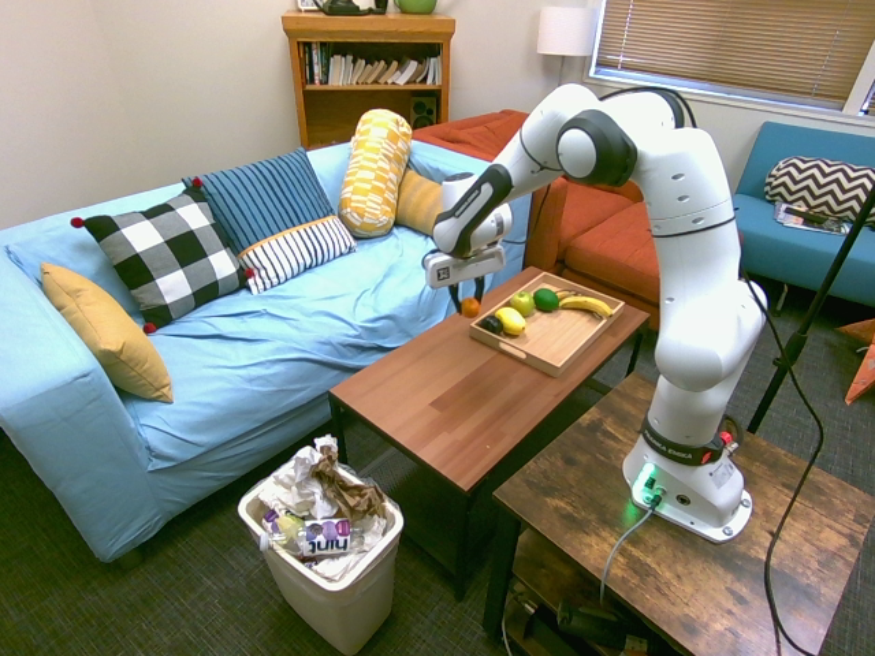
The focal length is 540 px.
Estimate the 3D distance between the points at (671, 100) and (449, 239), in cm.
45.4
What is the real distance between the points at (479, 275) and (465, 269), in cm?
4.2
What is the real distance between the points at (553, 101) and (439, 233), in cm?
33.6
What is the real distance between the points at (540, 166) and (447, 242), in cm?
24.7
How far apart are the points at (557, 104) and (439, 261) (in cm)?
47.7
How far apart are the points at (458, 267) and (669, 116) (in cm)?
58.7
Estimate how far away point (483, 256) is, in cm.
127.6
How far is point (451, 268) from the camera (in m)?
1.26
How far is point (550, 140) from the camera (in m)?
0.87
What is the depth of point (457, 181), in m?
1.14
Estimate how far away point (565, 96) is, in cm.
83.5
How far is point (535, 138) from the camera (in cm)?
88.8
